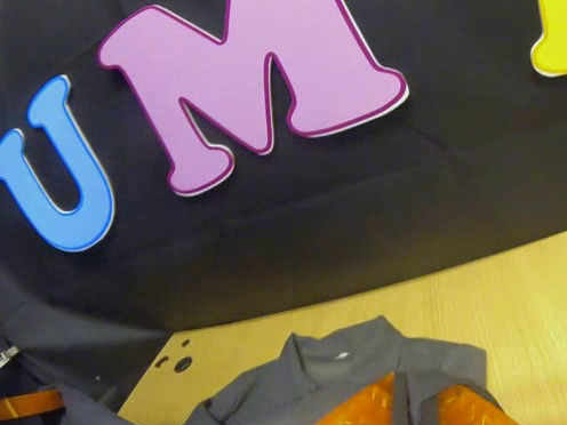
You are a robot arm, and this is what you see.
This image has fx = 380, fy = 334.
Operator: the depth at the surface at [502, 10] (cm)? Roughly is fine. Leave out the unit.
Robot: 30
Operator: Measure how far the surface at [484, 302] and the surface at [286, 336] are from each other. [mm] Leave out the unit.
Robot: 352
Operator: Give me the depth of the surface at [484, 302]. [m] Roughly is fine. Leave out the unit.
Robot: 0.43
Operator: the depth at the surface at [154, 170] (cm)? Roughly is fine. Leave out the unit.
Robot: 53
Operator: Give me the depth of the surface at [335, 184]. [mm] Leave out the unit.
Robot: 483
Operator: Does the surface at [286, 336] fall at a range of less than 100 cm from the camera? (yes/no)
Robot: Yes.
